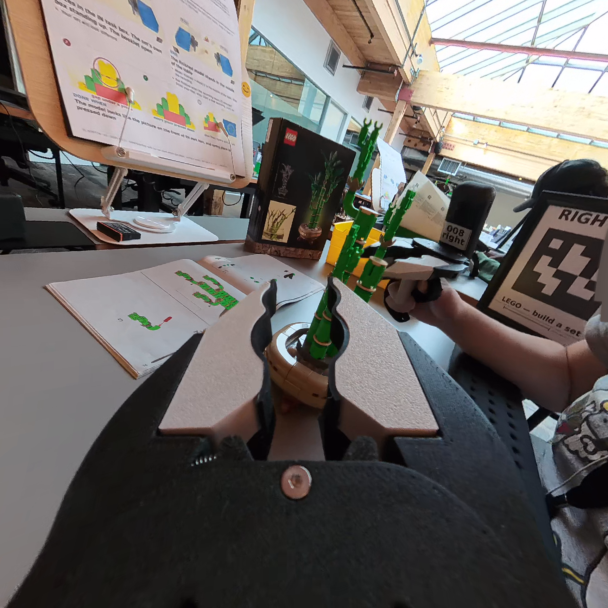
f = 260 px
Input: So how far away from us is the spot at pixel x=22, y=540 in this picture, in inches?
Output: 5.1 in
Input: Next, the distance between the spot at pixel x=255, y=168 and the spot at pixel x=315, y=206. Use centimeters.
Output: 207.7 cm
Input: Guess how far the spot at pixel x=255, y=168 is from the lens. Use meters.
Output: 2.339 m
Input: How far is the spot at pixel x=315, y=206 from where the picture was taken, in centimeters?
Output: 59.1 cm
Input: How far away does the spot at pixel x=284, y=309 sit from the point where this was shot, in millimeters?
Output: 405 mm
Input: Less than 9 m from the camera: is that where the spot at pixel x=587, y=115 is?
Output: yep
